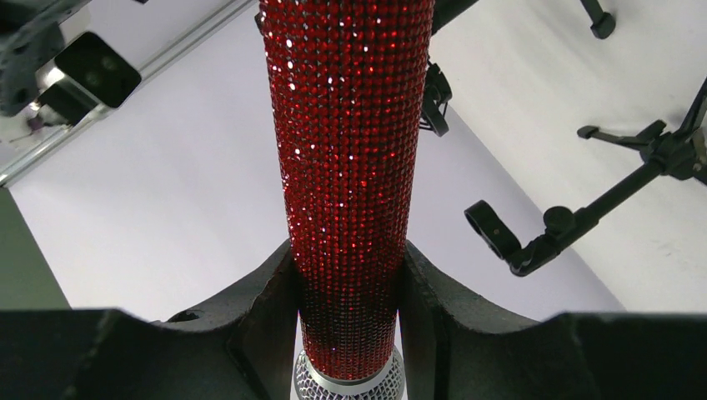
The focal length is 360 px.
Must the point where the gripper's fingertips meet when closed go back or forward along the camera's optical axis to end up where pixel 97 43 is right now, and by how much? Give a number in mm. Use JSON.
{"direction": "forward", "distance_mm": 83}

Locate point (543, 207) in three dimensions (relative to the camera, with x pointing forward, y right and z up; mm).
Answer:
(688, 353, -7)

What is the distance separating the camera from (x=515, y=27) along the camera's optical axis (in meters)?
0.425

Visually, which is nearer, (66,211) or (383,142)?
(383,142)

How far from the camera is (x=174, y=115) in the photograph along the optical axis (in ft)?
2.609

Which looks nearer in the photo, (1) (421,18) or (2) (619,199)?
(1) (421,18)

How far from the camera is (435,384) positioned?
78mm

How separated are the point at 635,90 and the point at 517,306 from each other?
472 mm

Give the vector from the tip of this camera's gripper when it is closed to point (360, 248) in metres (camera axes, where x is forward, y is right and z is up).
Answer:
(-0.053, 0.002, 0.007)

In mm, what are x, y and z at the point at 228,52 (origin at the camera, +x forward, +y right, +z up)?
(797, -289, 337)

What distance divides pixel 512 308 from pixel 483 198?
218 mm

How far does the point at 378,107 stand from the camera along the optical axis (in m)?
0.076

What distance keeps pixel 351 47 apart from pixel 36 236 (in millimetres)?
1046

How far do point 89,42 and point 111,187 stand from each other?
68.8 cm

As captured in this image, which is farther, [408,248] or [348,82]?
[408,248]

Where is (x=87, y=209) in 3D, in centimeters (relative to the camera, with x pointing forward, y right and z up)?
(80.1, -60.8, -1.2)

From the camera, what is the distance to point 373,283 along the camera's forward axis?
106 mm

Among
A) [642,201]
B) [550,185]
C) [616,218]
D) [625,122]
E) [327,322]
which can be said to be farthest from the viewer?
[550,185]

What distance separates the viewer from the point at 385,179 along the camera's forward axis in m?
0.088

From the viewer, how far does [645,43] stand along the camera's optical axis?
29.2cm

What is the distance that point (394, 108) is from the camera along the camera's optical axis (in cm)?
7.8

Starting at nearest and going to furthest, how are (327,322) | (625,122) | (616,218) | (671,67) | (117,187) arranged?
1. (327,322)
2. (671,67)
3. (625,122)
4. (616,218)
5. (117,187)

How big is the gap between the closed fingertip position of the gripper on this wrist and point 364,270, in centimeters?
4.8

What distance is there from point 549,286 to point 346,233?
0.713 m

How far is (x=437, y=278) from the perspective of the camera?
0.100m

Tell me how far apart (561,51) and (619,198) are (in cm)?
18.5

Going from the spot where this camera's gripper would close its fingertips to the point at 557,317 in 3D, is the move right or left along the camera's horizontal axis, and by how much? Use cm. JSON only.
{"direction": "right", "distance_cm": 2.3}
